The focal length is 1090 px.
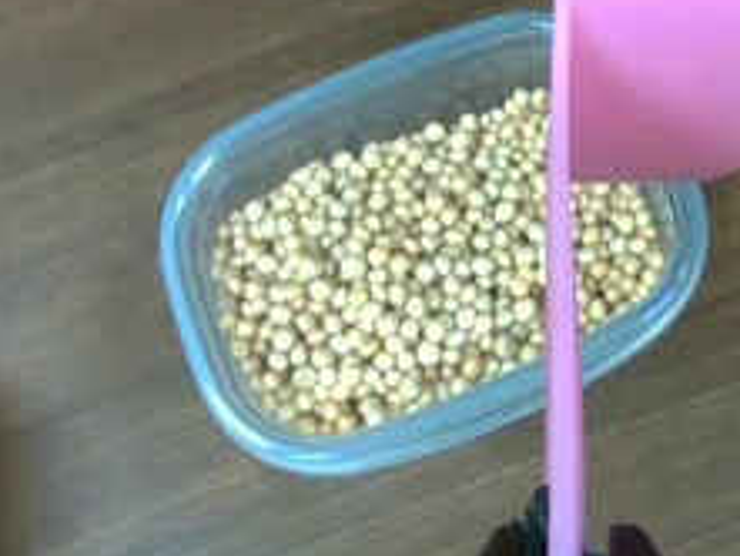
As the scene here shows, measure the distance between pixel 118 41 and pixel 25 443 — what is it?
6.32 inches

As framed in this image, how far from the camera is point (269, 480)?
0.398 meters

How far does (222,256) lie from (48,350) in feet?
0.342

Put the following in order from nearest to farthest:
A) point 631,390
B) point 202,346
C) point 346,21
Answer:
point 202,346
point 631,390
point 346,21

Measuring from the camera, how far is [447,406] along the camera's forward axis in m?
0.320

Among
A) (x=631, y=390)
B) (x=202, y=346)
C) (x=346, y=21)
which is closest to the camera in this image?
(x=202, y=346)

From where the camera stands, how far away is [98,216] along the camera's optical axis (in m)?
0.440

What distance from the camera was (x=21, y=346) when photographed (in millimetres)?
432

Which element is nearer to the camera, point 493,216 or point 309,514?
point 493,216

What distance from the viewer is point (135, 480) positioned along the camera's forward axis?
0.408m

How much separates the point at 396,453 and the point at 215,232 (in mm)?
95

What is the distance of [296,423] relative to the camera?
339mm

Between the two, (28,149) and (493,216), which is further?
(28,149)

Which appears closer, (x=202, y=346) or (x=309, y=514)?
(x=202, y=346)

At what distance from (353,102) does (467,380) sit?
9.6cm

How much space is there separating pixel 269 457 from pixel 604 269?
0.387ft

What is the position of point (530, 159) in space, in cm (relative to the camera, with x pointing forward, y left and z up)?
(36.8, -5.6, 4.1)

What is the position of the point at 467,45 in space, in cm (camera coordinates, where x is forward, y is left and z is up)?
(34.6, -3.2, 7.5)

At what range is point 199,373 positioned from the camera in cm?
33.6

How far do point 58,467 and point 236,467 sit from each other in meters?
0.064

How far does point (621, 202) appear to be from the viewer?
0.354 meters

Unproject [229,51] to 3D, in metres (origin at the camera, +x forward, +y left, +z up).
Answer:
(0.448, 0.055, 0.091)

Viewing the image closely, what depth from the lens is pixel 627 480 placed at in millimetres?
370
